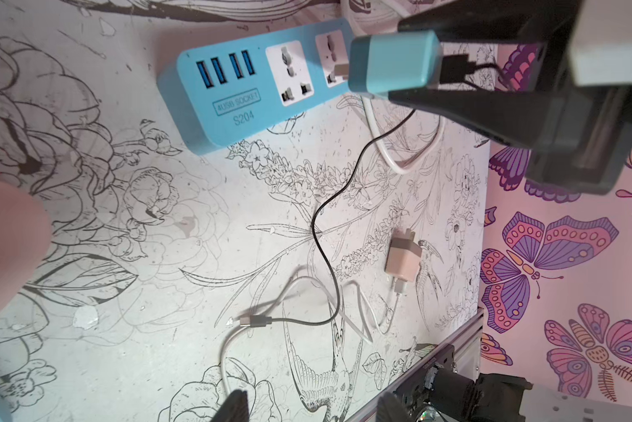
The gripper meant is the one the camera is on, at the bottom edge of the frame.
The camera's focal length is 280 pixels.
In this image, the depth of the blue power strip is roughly 168 mm.
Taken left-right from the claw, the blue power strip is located 48 mm left.
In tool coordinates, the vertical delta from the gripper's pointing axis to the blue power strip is 92 mm up.
